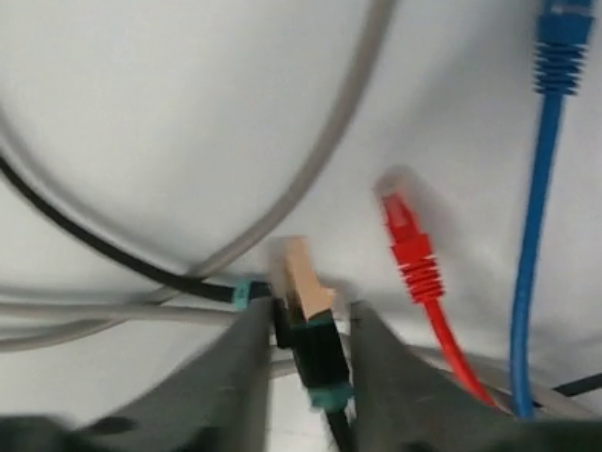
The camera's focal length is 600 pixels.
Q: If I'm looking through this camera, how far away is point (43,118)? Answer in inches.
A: 9.1 inches.
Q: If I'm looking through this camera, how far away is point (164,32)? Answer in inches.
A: 8.1 inches.
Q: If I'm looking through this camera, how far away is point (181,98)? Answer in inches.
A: 8.5 inches.
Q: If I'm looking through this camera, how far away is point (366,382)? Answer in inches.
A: 4.1 inches.
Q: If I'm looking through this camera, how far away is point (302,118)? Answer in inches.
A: 8.2 inches.
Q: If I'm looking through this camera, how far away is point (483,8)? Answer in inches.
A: 7.1 inches.
